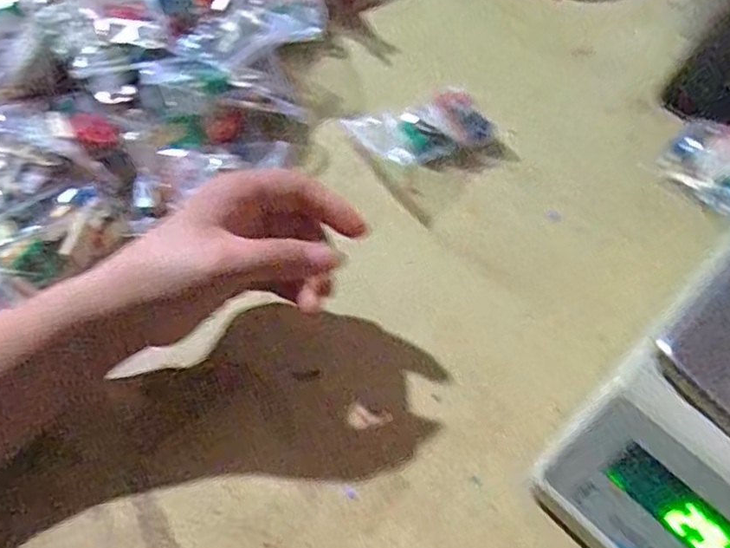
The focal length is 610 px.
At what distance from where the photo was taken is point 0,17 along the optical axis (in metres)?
0.446

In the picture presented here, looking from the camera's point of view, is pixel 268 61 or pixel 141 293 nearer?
pixel 141 293

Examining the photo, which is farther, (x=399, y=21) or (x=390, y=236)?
(x=399, y=21)

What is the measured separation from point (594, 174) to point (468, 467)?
0.258 m

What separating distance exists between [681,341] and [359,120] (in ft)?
0.913

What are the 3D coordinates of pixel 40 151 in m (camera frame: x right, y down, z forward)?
(-0.222, -0.084, 0.406)

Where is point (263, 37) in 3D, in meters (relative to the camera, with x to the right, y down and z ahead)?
(-0.077, -0.179, 0.459)

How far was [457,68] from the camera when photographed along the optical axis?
0.531 meters

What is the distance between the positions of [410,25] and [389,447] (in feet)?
1.231

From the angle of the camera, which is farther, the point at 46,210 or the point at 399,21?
the point at 399,21

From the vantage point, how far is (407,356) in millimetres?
403

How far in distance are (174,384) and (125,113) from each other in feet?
0.711

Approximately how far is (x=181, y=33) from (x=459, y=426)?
358mm

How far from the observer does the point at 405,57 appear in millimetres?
537

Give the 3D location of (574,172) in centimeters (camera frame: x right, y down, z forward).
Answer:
(16.6, -8.0, 49.0)

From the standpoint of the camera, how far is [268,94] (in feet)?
1.481

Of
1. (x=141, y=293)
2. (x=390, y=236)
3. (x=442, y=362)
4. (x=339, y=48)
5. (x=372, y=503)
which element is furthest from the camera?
(x=339, y=48)

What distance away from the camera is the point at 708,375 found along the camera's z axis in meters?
0.338

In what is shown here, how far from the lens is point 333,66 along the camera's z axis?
20.67 inches

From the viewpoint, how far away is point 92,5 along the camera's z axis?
1.486 feet

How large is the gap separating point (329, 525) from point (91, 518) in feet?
0.449

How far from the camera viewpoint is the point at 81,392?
1.164 ft

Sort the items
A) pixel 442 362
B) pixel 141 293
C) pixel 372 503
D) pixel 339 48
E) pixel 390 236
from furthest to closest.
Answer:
pixel 339 48 > pixel 390 236 > pixel 442 362 > pixel 372 503 > pixel 141 293
